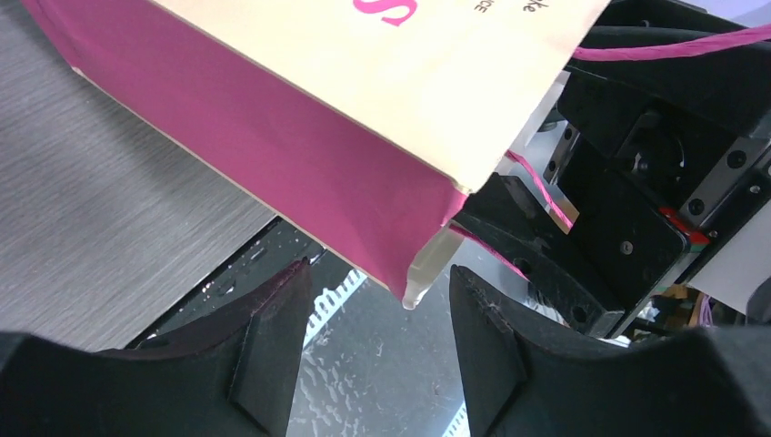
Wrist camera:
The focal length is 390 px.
1. I want to know how far the paper bag located at (352, 104) is from the camera.
approximately 10.5 centimeters
2. Where is the paper bag located at (352, 104) left-right relative to the gripper fingers, and how far?
left: 0.6 centimeters
